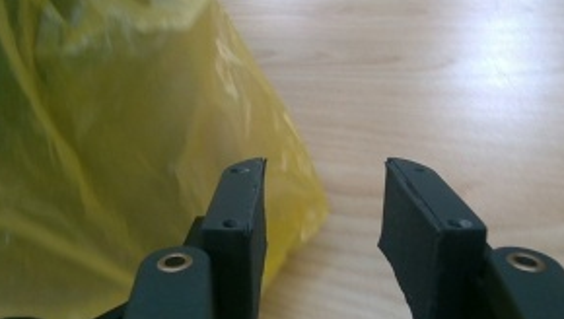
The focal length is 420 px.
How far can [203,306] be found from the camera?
0.060 m

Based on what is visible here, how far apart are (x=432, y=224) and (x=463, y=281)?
0.038 ft

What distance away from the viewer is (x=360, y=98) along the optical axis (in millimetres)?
247

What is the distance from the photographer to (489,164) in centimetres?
19.8

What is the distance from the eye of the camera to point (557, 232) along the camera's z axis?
16.8 cm

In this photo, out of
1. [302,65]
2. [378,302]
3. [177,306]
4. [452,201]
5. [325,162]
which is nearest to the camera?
[177,306]

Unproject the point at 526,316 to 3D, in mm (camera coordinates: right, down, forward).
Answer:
(33, 21, 56)

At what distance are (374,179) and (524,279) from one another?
0.140m

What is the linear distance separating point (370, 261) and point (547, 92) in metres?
0.140

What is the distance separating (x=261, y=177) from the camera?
96mm

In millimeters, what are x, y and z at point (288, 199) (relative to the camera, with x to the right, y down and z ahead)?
(3, 17, 177)

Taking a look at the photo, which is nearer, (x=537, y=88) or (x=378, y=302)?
(x=378, y=302)

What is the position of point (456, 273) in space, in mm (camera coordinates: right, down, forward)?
(31, 20, 74)

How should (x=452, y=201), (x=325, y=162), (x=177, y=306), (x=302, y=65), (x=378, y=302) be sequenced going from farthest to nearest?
(x=302, y=65)
(x=325, y=162)
(x=378, y=302)
(x=452, y=201)
(x=177, y=306)

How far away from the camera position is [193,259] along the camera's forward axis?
2.80 inches

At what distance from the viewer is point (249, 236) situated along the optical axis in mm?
76

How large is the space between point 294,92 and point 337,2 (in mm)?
110

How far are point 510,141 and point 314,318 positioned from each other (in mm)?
129

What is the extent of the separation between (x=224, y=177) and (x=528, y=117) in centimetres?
18.4

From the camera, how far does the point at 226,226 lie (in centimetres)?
7.6

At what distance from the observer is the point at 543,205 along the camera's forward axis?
17.8 centimetres

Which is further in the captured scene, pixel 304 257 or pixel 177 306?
pixel 304 257

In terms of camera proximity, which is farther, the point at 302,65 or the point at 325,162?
the point at 302,65
